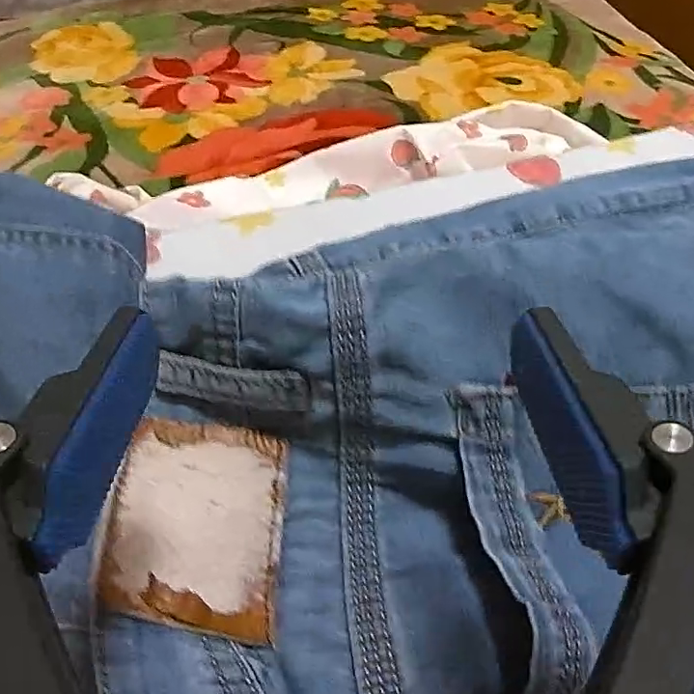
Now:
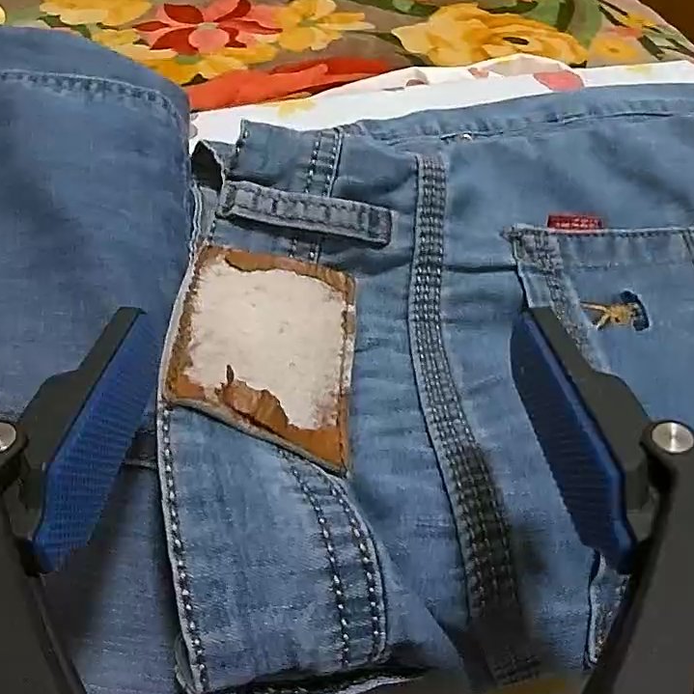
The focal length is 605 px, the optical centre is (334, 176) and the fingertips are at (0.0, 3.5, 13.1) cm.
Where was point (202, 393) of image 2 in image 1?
[127, 599]
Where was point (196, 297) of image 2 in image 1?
[124, 488]
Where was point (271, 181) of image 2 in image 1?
[186, 351]
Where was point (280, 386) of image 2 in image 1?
[206, 572]
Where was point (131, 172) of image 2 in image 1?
[78, 338]
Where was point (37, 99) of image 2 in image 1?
out of view
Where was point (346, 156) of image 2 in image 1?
[248, 322]
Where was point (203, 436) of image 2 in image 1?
[131, 638]
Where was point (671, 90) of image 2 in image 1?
[652, 174]
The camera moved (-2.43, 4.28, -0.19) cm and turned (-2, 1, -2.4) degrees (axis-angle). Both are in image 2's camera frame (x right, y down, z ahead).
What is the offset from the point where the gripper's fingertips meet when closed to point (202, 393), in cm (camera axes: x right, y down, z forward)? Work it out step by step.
Match in image 1: (127, 599)
Lens distortion: too large to triangulate
Estimated depth ≈ 12.0 cm
Right of the camera ≈ -2.8 cm
Down from the camera ≈ 4.6 cm
From the fingertips = (right, down, depth) - fingertips = (-2.8, 4.6, 12.0) - (0.0, 3.5, 13.1) = (-2.8, 1.1, -1.1) cm
Between the fingers? maybe
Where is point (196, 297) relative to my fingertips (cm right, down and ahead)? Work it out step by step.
Match in image 1: (124, 488)
Lens distortion: too large to triangulate
Estimated depth ≈ 14.5 cm
Right of the camera = (x - centre x) * depth / focal length = (196 - 334) * 14.5 / 605 = -3.3 cm
Down from the camera = (y - centre y) * depth / focal length = (297 - 176) * 14.5 / 605 = 2.9 cm
From the fingertips = (right, down, depth) - fingertips = (-3.3, 2.9, 14.5) - (0.0, 3.5, 13.1) = (-3.3, -0.6, 1.4) cm
Between the fingers? no
